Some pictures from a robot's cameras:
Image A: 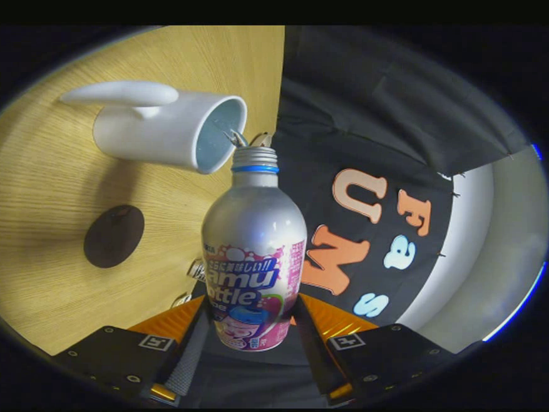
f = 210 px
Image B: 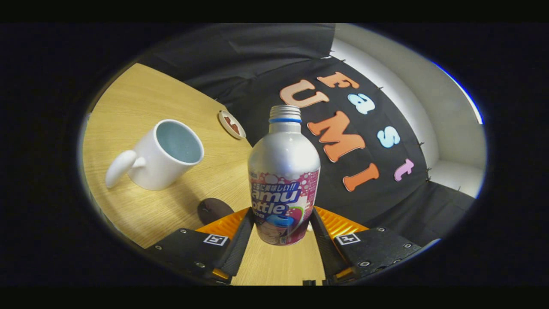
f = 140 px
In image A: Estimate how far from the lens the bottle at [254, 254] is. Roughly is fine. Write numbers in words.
Ten centimetres

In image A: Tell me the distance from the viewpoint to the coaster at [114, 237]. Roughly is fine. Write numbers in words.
Twenty-one centimetres

